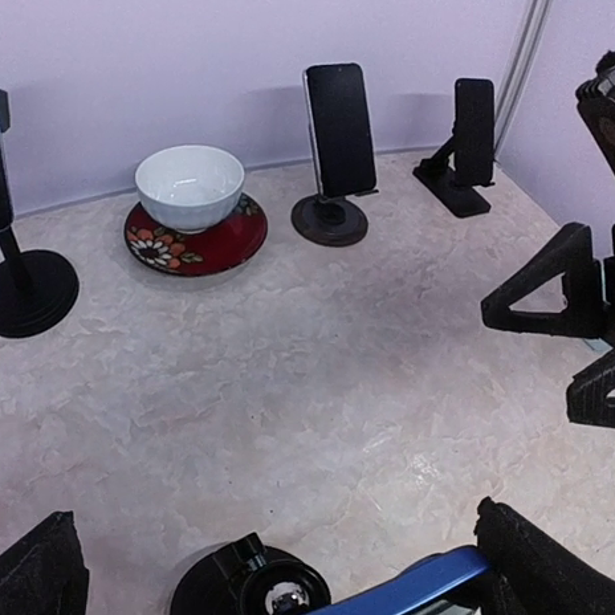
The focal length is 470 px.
what's the forward distance to the red saucer seen at (220, 248) from the fingertips along the gripper's axis
Use m. Answer in JSON.
Answer:
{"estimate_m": 0.419}
To get my fingers lined up with the red saucer seen at (220, 248), which way and how far do I move sideways in m? Answer in JSON. Positive means left.
Answer:
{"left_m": 0.056}
